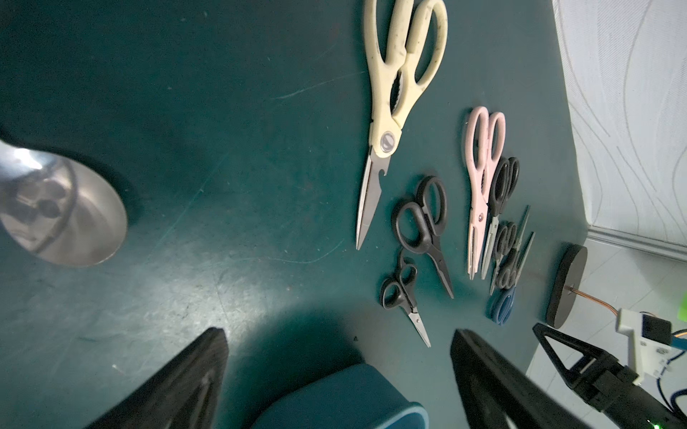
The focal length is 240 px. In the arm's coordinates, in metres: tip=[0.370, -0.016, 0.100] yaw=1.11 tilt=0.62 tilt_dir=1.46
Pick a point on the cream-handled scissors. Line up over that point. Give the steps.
Cream-handled scissors: at (404, 43)
Going straight down, the gripper lands at: (269, 258)
Gap right in the picture ≈ 0.106 m
Gap up in the picture ≈ 0.135 m
Picture right, in the arm's axes = (cos(yaw), sin(yaw)) = (cos(1.11), sin(1.11)) = (0.445, 0.896)
Picture up, in the arm's axes = (-sin(yaw), cos(yaw)) = (-0.896, 0.445)
Move = gap right × picture right + gap up × picture up = 0.106 × (0.445, 0.896) + 0.135 × (-0.896, 0.445) = (-0.074, 0.155) m
New position = tip + move = (0.370, -0.016) + (-0.074, 0.155) = (0.296, 0.139) m
Length of the move = √((-0.074)² + 0.155²) = 0.172 m
Already lined up (within 0.02 m)? 0.172 ≥ 0.02, so no
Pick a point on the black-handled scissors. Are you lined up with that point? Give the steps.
Black-handled scissors: at (397, 294)
Going straight down, the gripper lands at: (269, 258)
Gap right in the picture ≈ 0.124 m
Gap up in the picture ≈ -0.070 m
Picture right, in the arm's axes = (cos(yaw), sin(yaw)) = (cos(1.11), sin(1.11)) = (0.445, 0.896)
Picture up, in the arm's axes = (-sin(yaw), cos(yaw)) = (-0.896, 0.445)
Move = gap right × picture right + gap up × picture up = 0.124 × (0.445, 0.896) + (-0.070) × (-0.896, 0.445) = (0.118, 0.080) m
New position = tip + move = (0.370, -0.016) + (0.118, 0.080) = (0.488, 0.064) m
Length of the move = √(0.118² + 0.080²) = 0.143 m
Lined up (within 0.02 m)? 0.143 ≥ 0.02, so no
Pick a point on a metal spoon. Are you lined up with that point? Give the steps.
Metal spoon: at (63, 213)
Going straight down, the gripper lands at: (269, 258)
Gap right in the picture ≈ -0.085 m
Gap up in the picture ≈ 0.047 m
Picture right, in the arm's axes = (cos(yaw), sin(yaw)) = (cos(1.11), sin(1.11)) = (0.445, 0.896)
Picture up, in the arm's axes = (-sin(yaw), cos(yaw)) = (-0.896, 0.445)
Move = gap right × picture right + gap up × picture up = -0.085 × (0.445, 0.896) + 0.047 × (-0.896, 0.445) = (-0.080, -0.055) m
New position = tip + move = (0.370, -0.016) + (-0.080, -0.055) = (0.290, -0.071) m
Length of the move = √((-0.080)² + (-0.055)²) = 0.097 m
Lined up (within 0.02 m)? 0.097 ≥ 0.02, so no
